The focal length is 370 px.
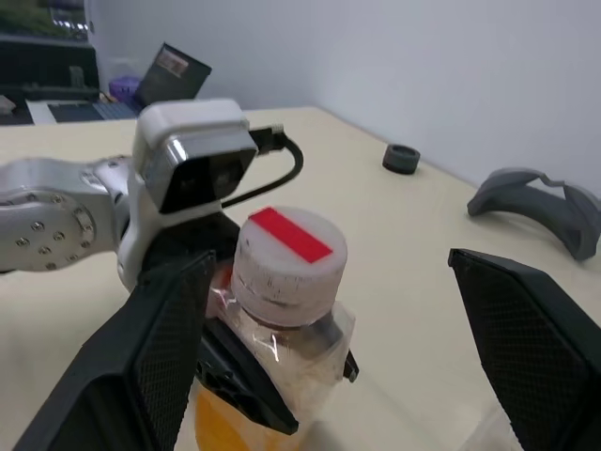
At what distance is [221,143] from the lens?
156 millimetres

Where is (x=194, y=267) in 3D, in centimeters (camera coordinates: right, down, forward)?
(-2.3, 1.0, 8.8)

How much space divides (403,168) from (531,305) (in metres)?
0.641

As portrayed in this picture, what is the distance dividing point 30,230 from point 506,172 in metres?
0.590

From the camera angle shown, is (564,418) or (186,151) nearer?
(564,418)

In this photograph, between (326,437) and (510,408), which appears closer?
(510,408)

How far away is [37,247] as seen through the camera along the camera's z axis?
210mm

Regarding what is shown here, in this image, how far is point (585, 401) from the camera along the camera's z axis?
60 mm

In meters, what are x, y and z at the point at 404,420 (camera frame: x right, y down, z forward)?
(0.081, 0.142, 0.271)

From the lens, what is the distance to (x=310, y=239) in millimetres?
131

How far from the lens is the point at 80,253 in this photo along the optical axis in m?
0.227

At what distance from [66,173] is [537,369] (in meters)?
0.240

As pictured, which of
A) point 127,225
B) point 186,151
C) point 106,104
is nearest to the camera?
point 186,151

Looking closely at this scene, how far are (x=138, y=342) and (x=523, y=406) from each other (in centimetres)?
7.3

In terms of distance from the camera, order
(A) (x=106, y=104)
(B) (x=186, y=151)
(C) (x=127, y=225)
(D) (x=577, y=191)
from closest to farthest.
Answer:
1. (B) (x=186, y=151)
2. (C) (x=127, y=225)
3. (D) (x=577, y=191)
4. (A) (x=106, y=104)

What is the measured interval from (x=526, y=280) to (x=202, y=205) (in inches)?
5.57

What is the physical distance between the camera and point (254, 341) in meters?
0.130

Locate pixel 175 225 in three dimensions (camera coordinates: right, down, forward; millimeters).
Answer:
(-62, -1, 196)

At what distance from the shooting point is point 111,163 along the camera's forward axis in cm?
23.3

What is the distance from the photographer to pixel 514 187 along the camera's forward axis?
556 millimetres

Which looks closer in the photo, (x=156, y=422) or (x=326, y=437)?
(x=156, y=422)

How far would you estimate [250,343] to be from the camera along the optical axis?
0.426 feet

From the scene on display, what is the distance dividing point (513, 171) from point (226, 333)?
56.2 centimetres
